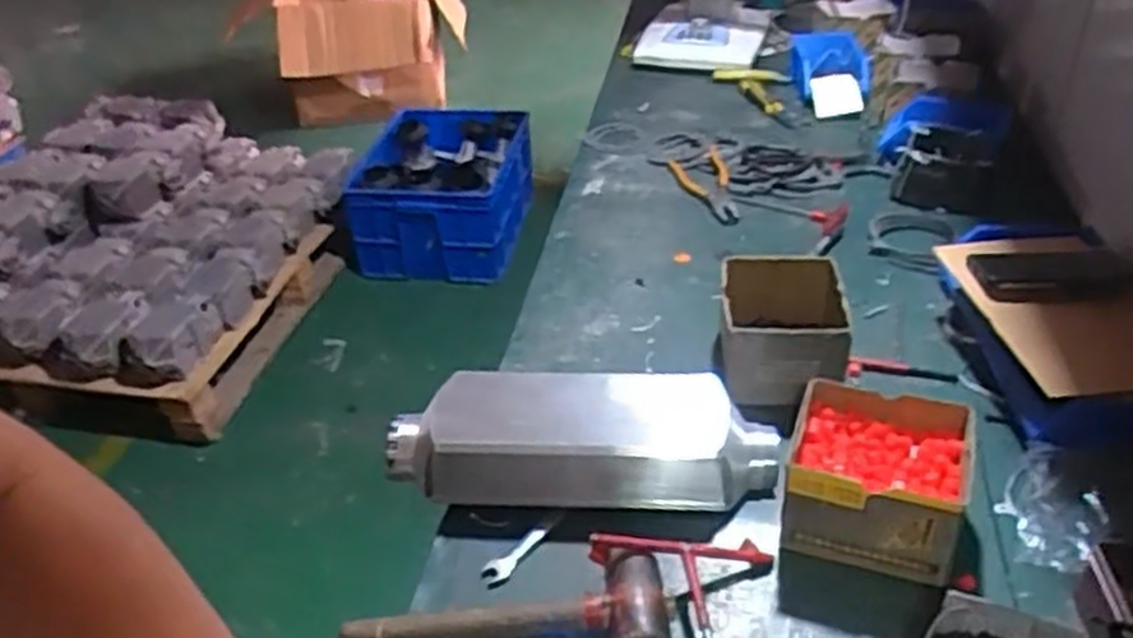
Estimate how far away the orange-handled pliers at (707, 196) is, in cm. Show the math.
Opposite edges: (709, 146), (734, 223)
Physical size across the line of sight ≈ 12.4 cm
Size in the image = √((734 − 709)² + (223 − 146)²) = 81 px
Focal length ≈ 920 px
Depth = focal length × physical size ÷ size in the image = 920 × 12.4 ÷ 81 = 140.8 cm
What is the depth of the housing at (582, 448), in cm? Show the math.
Opposite edges: (385, 438), (781, 443)
Physical size across the line of sight ≈ 40.0 cm
Size in the image = √((781 − 385)² + (443 − 438)²) = 396 px
Depth = focal length × physical size ÷ size in the image = 920 × 40.0 ÷ 396 = 92.9 cm
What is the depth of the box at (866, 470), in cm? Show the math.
Opposite edges: (787, 462), (968, 499)
Physical size across the line of sight ≈ 17.0 cm
Size in the image = √((968 − 787)² + (499 − 462)²) = 185 px
Depth = focal length × physical size ÷ size in the image = 920 × 17.0 ÷ 185 = 84.5 cm
